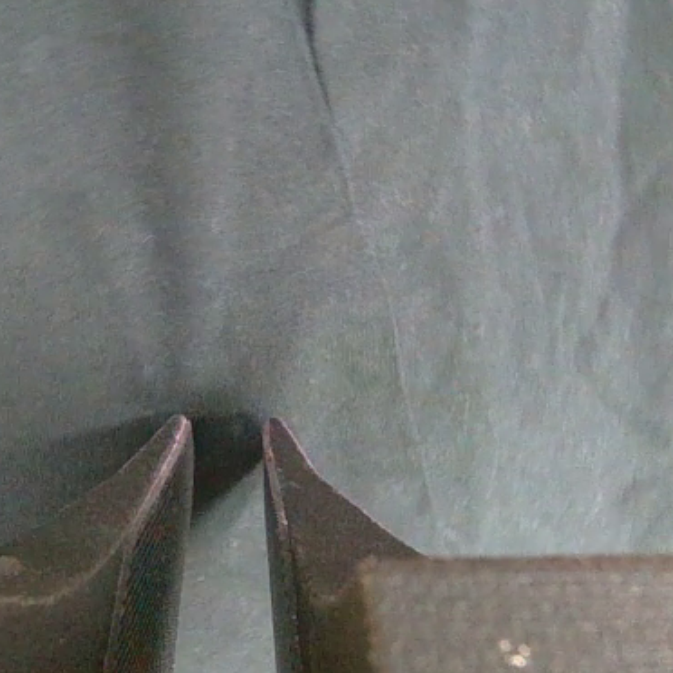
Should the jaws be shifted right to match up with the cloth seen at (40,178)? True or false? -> false
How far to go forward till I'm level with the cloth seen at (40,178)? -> 0.02 metres
